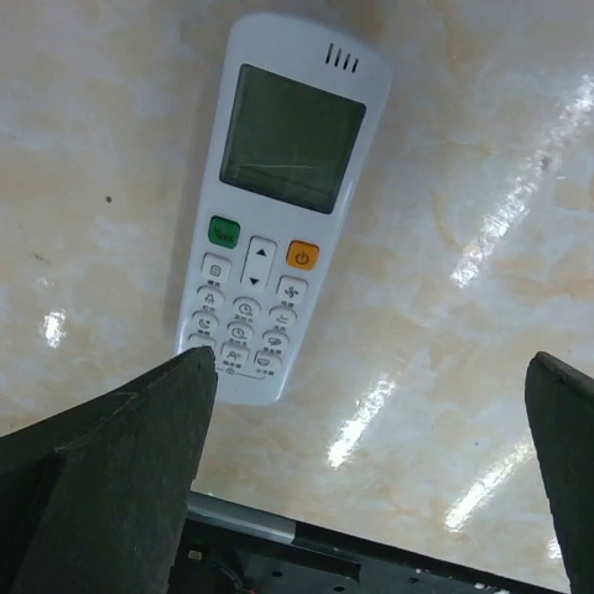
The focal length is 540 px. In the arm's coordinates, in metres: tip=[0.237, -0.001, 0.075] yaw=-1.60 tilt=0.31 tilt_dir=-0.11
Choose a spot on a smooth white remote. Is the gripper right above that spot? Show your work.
Smooth white remote: pixel (307, 79)
Spot straight below the gripper: (361, 257)
Gap right in the picture ~ -0.015 m
Gap up in the picture ~ 0.069 m
Picture right, in the arm's axes = (cos(yaw), sin(yaw)) = (cos(-1.60), sin(-1.60)) = (-0.029, -1.000)
Picture up, in the arm's axes = (-sin(yaw), cos(yaw)) = (1.000, -0.029)
Move = gap right * picture right + gap up * picture up = -0.015 * (-0.029, -1.000) + 0.069 * (1.000, -0.029) = (0.069, 0.013) m
New position = tip + move = (0.237, -0.001) + (0.069, 0.013) = (0.306, 0.012) m
Length of the move = sqrt(0.069**2 + 0.013**2) = 0.070 m
Lined up (within 0.02 m)? 0.070 >= 0.02, so no
